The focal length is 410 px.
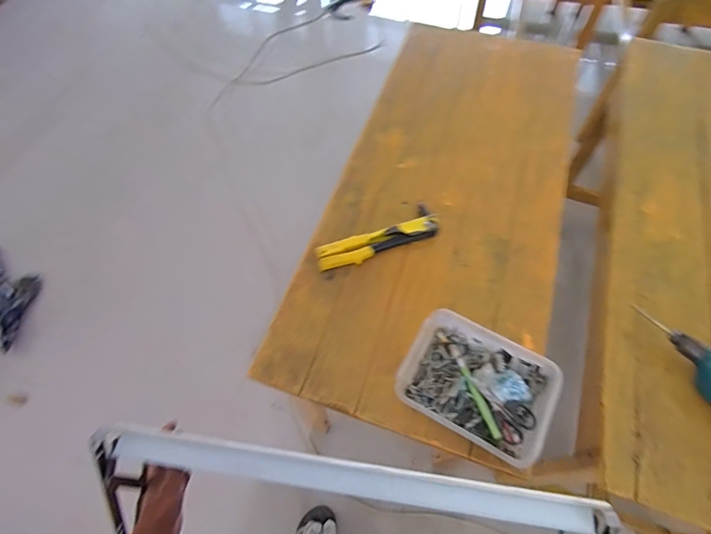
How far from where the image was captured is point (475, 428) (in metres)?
0.635

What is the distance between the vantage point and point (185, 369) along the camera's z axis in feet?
5.432

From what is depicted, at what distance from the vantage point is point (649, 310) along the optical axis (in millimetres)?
739

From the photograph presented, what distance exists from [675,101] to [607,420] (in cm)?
81.9

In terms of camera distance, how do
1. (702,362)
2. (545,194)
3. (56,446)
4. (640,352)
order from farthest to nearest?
(56,446)
(545,194)
(640,352)
(702,362)

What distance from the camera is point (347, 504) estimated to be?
125.1cm

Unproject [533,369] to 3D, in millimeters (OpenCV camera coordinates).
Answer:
(288, 165, 665)

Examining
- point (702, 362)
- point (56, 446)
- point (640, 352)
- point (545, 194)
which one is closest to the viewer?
point (702, 362)

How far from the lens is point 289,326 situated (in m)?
0.752

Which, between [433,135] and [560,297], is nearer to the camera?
[433,135]

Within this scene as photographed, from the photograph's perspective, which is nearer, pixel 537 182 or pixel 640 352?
pixel 640 352

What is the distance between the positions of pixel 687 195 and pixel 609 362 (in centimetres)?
44.2

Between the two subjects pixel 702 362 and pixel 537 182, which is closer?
pixel 702 362

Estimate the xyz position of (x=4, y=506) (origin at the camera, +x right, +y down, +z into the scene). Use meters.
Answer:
(-1.158, 0.789, 1.427)

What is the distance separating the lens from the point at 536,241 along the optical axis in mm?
816

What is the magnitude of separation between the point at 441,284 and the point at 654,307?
1.276 ft

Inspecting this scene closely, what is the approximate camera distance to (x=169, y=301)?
1663 millimetres

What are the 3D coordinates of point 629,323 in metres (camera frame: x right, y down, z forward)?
(0.486, 0.100, 0.721)

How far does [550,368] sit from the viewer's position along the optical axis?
65.5cm

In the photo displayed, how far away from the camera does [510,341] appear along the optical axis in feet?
2.266

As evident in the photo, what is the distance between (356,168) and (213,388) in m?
1.046

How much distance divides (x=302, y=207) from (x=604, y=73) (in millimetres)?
1832

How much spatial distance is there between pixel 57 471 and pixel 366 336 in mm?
1427
